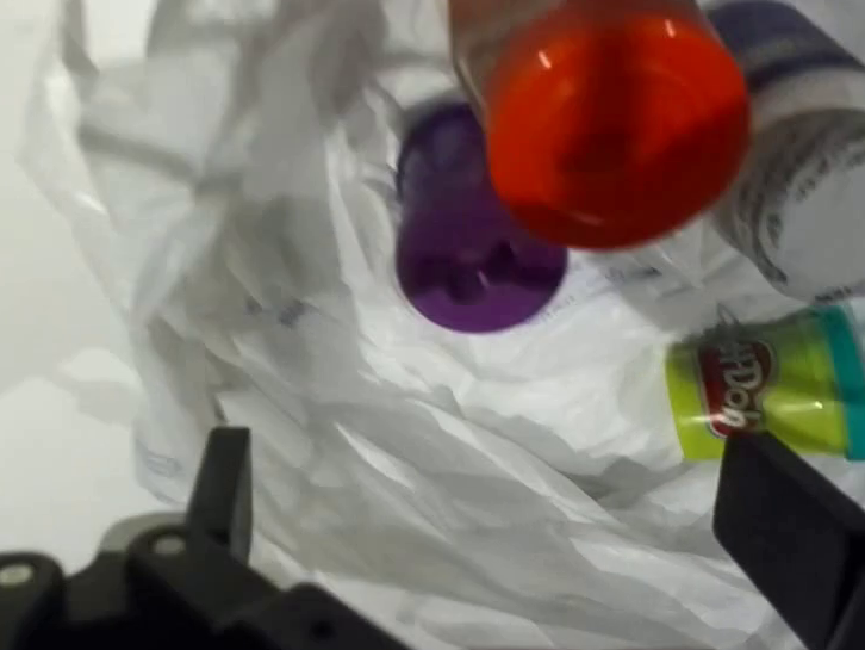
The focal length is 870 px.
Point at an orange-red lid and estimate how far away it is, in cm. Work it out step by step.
Position in the image: (618, 91)
Endpoints: (544, 18), (681, 226)
Size in the image = sqrt((681 - 544)^2 + (226 - 18)^2) = 249 px
True size: about 4.5 cm
Distance = focal length * true size / size in the image = 870 * 4.5 / 249 = 15.7 cm
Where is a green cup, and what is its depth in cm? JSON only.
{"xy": [761, 377], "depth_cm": 28.6}
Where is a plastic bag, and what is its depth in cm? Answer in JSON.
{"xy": [480, 493], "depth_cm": 31.5}
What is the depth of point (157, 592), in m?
0.106
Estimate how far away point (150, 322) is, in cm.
19.8
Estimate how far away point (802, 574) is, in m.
0.133
